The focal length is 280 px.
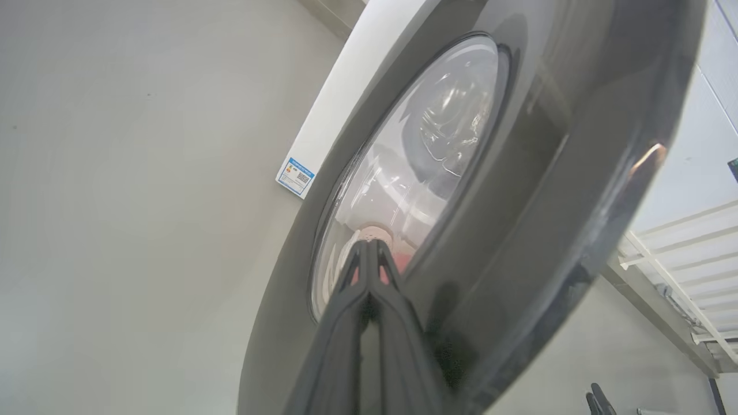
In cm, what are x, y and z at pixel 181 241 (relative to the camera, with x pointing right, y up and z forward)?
(-41.3, -4.6, 60.4)

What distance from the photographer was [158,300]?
53.9 centimetres

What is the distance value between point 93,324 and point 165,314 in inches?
4.31

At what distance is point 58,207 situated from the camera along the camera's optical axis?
493 millimetres

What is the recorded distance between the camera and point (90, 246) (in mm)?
502

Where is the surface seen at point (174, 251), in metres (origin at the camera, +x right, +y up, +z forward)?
(-0.417, -0.066, 0.589)

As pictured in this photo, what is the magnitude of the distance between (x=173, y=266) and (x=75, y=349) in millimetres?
200

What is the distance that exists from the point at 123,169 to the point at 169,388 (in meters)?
0.46

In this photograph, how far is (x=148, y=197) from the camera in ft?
1.95

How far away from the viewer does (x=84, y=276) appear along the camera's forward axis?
1.575ft

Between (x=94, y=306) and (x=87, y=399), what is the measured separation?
0.493 feet

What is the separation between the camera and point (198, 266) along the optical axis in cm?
60.7

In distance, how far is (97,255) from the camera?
50.4cm

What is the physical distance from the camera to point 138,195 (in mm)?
584

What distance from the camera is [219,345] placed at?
0.57 meters

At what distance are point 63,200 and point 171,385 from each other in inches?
16.03

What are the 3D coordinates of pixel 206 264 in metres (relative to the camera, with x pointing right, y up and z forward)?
(-0.366, -0.097, 0.619)

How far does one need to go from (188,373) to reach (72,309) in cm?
22.6
